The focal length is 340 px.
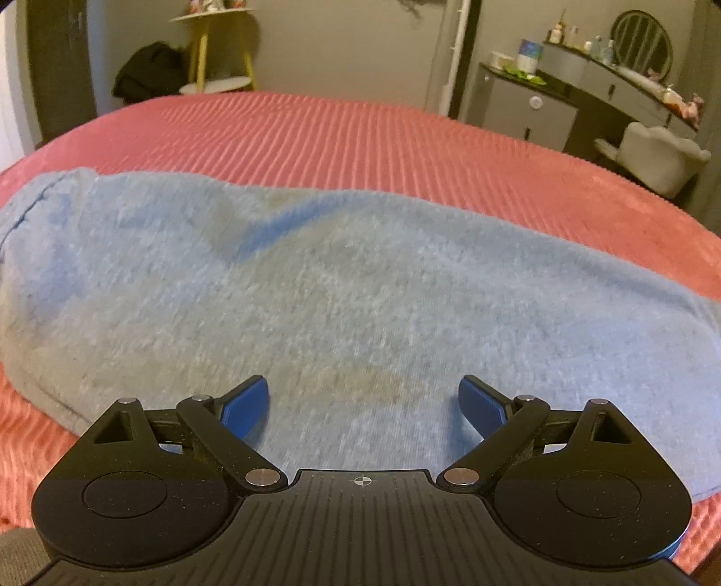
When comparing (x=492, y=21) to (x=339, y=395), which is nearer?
(x=339, y=395)

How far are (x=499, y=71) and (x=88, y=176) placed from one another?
5.173 feet

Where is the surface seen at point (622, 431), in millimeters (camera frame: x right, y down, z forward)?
(70, 36, 68)

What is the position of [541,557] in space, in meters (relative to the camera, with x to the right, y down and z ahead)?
(0.029, 0.042, 0.037)

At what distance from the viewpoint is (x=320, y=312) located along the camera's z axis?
17.5 centimetres

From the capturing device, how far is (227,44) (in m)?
1.325

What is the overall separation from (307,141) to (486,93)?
4.145 ft

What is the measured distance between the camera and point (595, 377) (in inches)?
6.51

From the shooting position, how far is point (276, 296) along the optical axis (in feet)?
0.582

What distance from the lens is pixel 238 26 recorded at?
4.133 ft

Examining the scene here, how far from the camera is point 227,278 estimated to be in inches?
7.14

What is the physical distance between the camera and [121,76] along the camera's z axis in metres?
1.085

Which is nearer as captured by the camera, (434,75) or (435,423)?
(435,423)

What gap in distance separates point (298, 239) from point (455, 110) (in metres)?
1.542

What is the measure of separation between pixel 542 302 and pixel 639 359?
0.088 m

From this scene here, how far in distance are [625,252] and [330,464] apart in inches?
13.94

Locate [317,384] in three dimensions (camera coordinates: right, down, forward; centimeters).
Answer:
(-2.2, 3.9, 15.1)

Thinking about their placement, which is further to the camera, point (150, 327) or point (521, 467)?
point (150, 327)

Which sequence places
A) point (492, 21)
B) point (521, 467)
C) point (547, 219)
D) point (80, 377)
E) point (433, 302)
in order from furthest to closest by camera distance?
point (492, 21), point (547, 219), point (433, 302), point (80, 377), point (521, 467)

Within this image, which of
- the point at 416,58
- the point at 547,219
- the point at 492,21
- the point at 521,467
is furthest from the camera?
the point at 416,58

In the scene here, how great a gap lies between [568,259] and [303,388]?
0.219 m

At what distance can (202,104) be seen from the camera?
391 mm

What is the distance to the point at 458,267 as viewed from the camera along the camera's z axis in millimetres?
211
